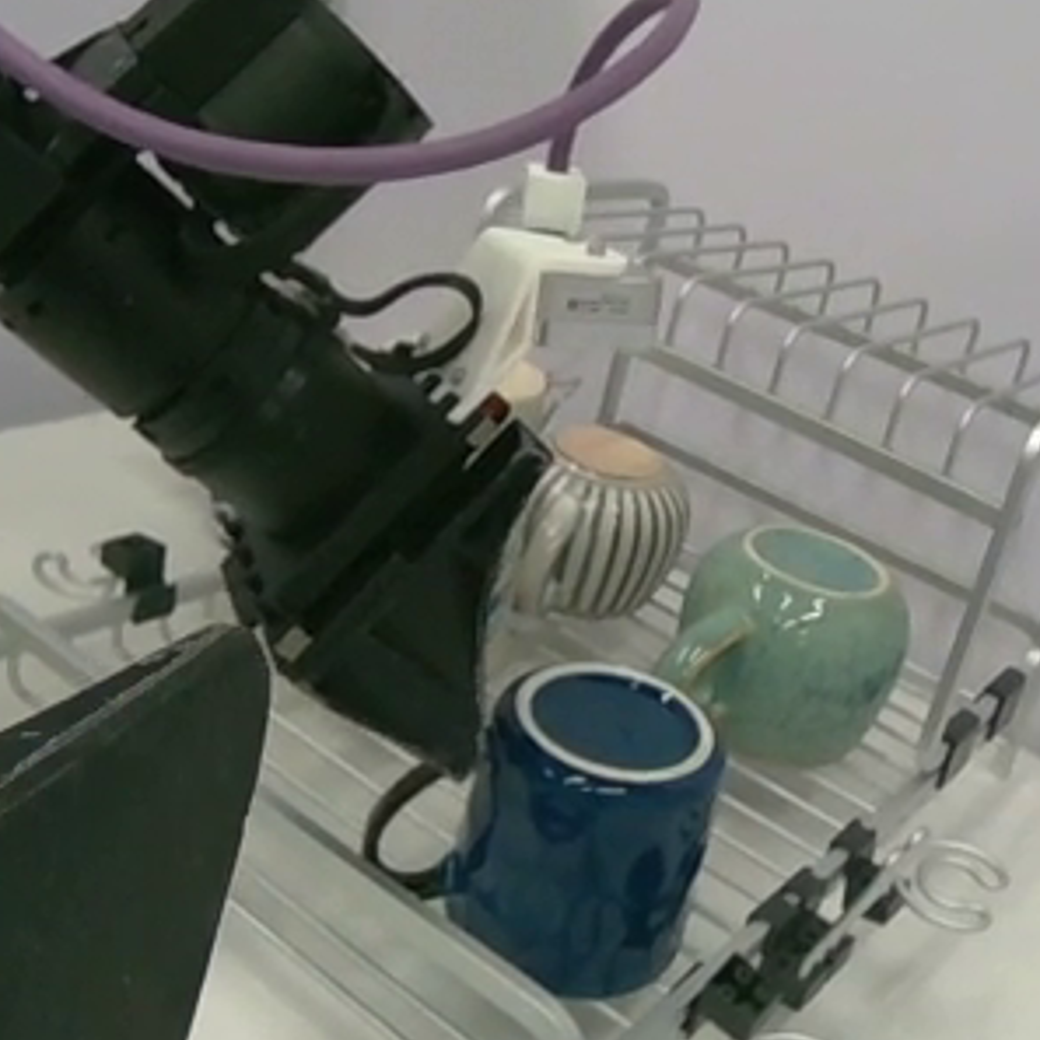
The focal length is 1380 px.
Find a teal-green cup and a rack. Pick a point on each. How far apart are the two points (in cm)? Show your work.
Teal-green cup: pixel (793, 618), depth ≈ 60.4 cm
Rack: pixel (887, 390), depth ≈ 76.9 cm
Gap across the image ≈ 12.6 cm
Depth gap = 76.9 - 60.4 = 16.5 cm
Total distance = sqrt(gap across the image^2 + depth gap^2) = sqrt(12.6^2 + 16.5^2) = 20.8 cm
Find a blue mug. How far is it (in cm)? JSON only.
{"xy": [583, 838], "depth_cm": 44.9}
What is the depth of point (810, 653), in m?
0.604
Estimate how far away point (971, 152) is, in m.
0.748
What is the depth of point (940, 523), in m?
0.776
